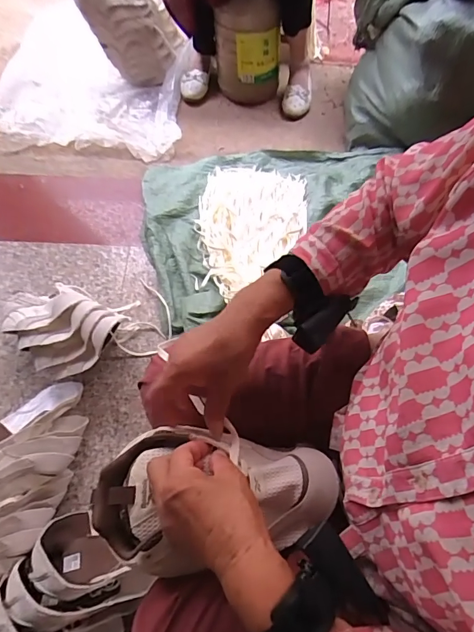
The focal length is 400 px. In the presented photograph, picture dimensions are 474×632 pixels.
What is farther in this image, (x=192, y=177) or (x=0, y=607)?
(x=192, y=177)

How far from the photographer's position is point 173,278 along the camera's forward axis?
3.341 ft

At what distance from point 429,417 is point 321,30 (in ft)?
6.48

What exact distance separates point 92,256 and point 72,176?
321 millimetres

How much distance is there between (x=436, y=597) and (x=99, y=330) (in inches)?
26.24

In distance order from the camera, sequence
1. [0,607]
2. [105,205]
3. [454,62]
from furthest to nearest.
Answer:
[105,205] → [454,62] → [0,607]

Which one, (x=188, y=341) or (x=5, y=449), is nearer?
(x=188, y=341)

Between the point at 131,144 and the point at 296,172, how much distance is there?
1.618 feet

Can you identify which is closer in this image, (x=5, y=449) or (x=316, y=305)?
(x=316, y=305)

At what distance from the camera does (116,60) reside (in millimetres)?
1459

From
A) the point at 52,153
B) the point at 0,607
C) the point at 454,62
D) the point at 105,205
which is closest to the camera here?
the point at 0,607

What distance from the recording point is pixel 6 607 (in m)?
0.63

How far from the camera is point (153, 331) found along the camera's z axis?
0.96 m

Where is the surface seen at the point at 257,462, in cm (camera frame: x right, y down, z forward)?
(2.3, 15.3, 40.6)

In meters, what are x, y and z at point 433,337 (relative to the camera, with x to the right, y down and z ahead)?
(0.140, 0.017, 0.272)

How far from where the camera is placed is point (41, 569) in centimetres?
65.7

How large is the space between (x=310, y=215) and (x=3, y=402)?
82.2cm

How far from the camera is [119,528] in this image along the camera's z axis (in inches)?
15.08

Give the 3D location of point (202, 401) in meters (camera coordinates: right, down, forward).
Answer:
(-0.034, 0.096, 0.443)

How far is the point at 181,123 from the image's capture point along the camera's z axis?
1.38 m

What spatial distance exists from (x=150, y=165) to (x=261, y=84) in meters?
0.54

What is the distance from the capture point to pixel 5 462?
2.331ft

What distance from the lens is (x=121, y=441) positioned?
849 millimetres
